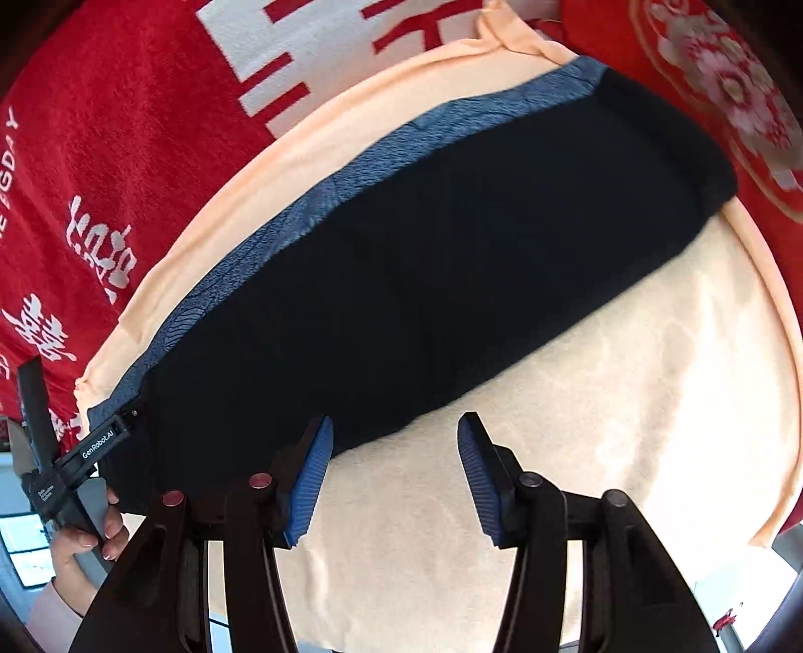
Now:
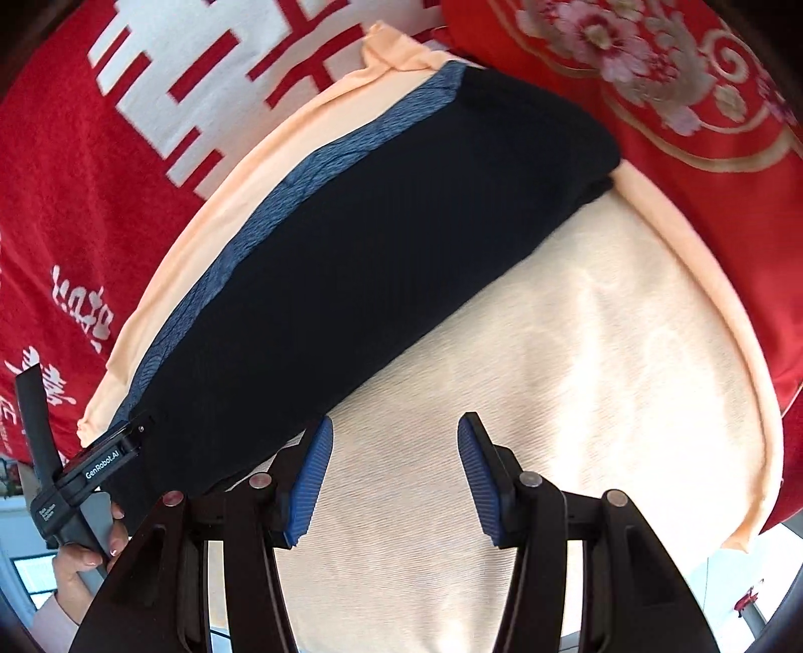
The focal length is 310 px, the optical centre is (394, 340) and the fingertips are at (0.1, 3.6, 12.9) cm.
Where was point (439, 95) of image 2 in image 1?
[577, 85]
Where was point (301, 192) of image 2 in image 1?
[438, 138]
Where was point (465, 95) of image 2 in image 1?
[602, 93]
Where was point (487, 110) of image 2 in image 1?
[626, 112]
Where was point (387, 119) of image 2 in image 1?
[529, 91]
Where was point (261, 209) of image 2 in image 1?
[379, 148]
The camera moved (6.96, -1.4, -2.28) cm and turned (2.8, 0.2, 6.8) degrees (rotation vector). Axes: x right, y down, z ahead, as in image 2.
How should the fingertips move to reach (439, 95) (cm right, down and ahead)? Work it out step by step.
Match in image 1: (577, 85)
Lens distortion: too large to triangulate
Depth ≈ 15.1 cm
Right of the camera ≈ 2.9 cm
Down from the camera ≈ -15.7 cm
Offset = (right, down, depth) − fingertips = (2.9, -15.7, 15.1) − (0.1, 3.6, 12.9) = (2.8, -19.3, 2.2) cm
Between the fingers? no
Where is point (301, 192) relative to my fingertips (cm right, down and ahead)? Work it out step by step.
Match in image 1: (438, 138)
Lens distortion: too large to triangulate
Depth ≈ 17.8 cm
Right of the camera ≈ -6.0 cm
Down from the camera ≈ -9.6 cm
Offset = (right, down, depth) − fingertips = (-6.0, -9.6, 17.8) − (0.1, 3.6, 12.9) = (-6.1, -13.2, 4.9) cm
Between the fingers? no
